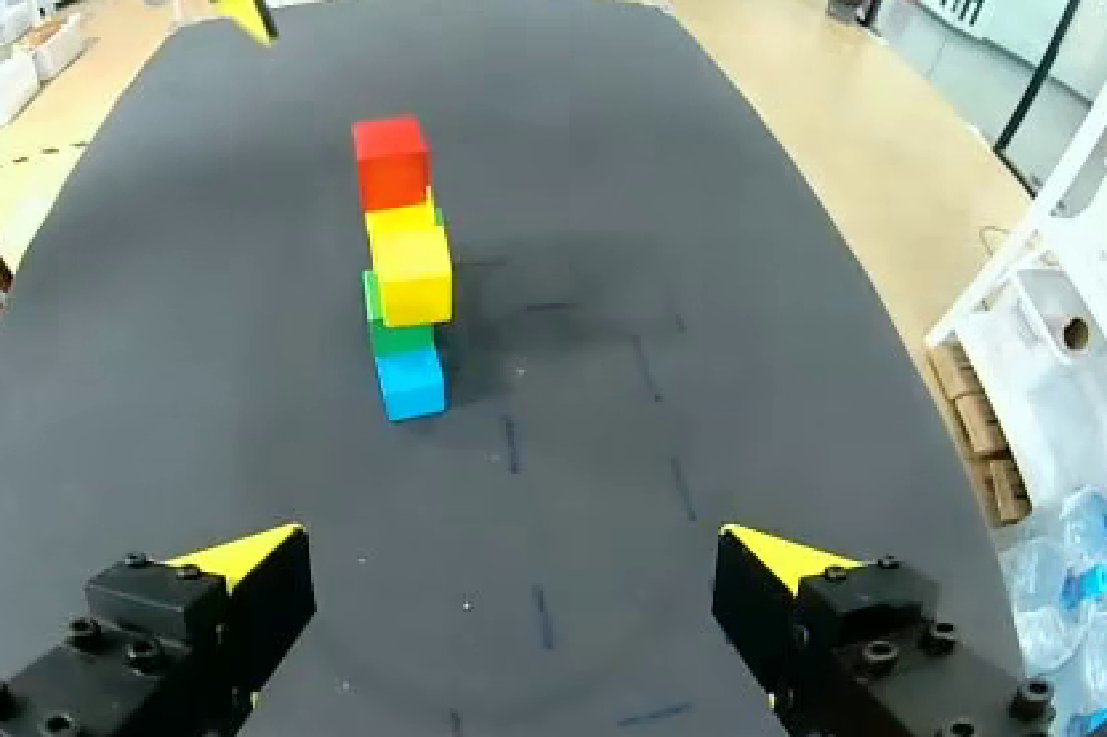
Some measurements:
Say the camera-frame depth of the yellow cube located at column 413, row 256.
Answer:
Approximately 23.0 centimetres
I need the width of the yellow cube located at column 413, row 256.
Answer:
Approximately 3.1 centimetres
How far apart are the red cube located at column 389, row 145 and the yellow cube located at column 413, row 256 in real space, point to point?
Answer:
Approximately 5.1 centimetres
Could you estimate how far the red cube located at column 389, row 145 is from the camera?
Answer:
Approximately 22.9 centimetres
